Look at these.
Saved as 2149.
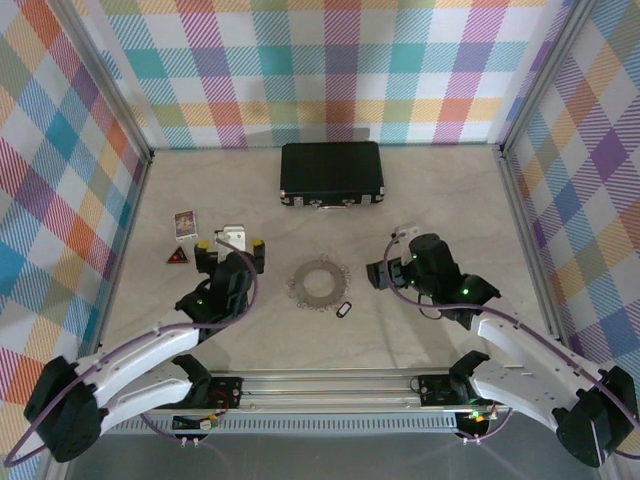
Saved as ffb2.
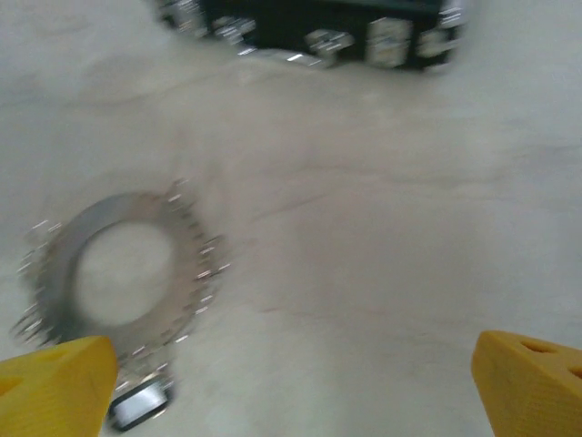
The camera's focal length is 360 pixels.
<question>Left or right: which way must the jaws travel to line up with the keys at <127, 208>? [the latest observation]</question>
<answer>Left</answer>
